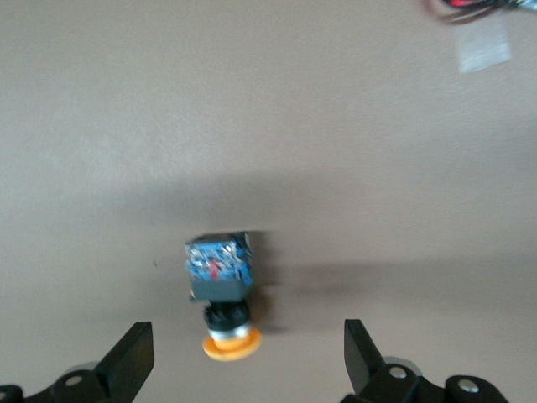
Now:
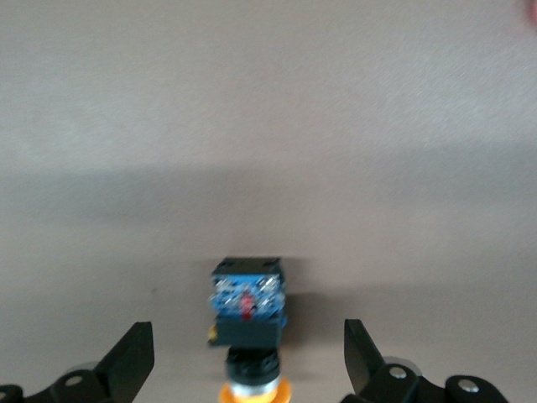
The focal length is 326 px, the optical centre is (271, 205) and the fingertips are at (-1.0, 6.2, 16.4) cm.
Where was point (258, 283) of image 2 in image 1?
[220, 249]
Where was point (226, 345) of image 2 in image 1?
[201, 300]
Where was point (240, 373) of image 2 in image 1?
[213, 321]
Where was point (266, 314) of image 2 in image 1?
[230, 273]
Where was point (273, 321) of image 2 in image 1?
[236, 279]
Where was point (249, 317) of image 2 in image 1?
[217, 277]
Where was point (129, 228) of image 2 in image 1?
[132, 219]
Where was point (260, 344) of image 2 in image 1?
[228, 297]
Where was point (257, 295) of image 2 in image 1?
[220, 259]
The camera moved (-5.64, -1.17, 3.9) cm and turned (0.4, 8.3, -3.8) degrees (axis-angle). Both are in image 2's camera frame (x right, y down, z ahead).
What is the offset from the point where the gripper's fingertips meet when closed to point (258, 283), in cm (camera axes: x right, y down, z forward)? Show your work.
Match in image 1: (220, 249)
Lens distortion: small
Without the rotation = (220, 249) rotated by (-0.4, -8.3, 3.8) degrees = (167, 248)
Disparity in x = 167 − 258 = -91 px
Pixels from centre = 167 − 271 = -104 px
Depth = (focal length × move right − pixels from centre × move ahead) / disparity = (326 × (-5.64) − (-104) × 3.9) / (-91) = (-1838.64 − (-405.6)) / (-91) = -1433.04 / (-91) = 15.7 cm
Right of the camera = (x − centre x) × depth / focal length = (258 − 271) × 15.7 / 326 = -0.6 cm
Down from the camera = (y − centre y) × depth / focal length = (283 − 205) × 15.7 / 326 = 3.8 cm
Offset = (right, down, depth) − fingertips = (-0.6, 3.8, 15.7) − (-1.0, 6.2, 16.4) = (0.4, -2.4, -0.7) cm
Between the fingers? no
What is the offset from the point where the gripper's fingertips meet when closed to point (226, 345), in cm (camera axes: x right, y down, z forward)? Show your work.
Match in image 1: (201, 300)
Lens distortion: small
Without the rotation = (201, 300) rotated by (-0.4, -8.3, 3.8) degrees = (143, 300)
Disparity in x = 143 − 226 = -83 px
Pixels from centre = 143 − 271 = -128 px
Depth = (focal length × move right − pixels from centre × move ahead) / disparity = (326 × (-5.64) − (-128) × 3.9) / (-83) = (-1838.64 − (-499.2)) / (-83) = -1339.44 / (-83) = 16.1 cm
Right of the camera = (x − centre x) × depth / focal length = (226 − 271) × 16.1 / 326 = -2.2 cm
Down from the camera = (y − centre y) × depth / focal length = (345 − 205) × 16.1 / 326 = 6.9 cm
Offset = (right, down, depth) − fingertips = (-2.2, 6.9, 16.1) − (-1.0, 6.2, 16.4) = (-1.2, 0.7, -0.3) cm
Between the fingers? yes
